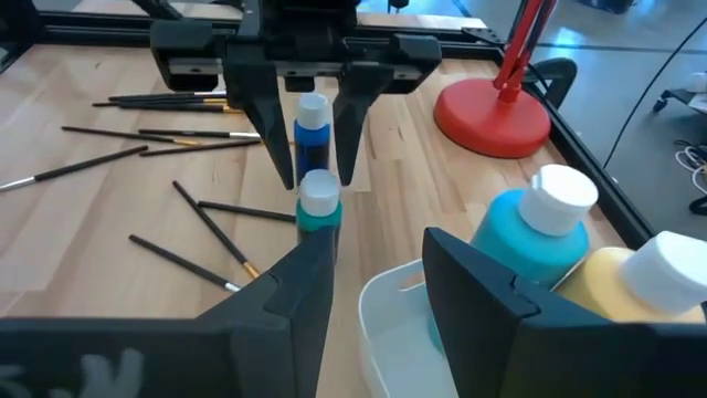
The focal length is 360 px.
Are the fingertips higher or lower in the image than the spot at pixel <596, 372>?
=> Higher.
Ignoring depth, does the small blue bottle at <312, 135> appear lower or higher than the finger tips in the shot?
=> Higher.
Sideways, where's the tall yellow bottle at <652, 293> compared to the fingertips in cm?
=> Right: 11 centimeters.
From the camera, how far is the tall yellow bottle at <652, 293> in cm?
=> 14 centimeters.
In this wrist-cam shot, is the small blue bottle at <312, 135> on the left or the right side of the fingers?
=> Left.
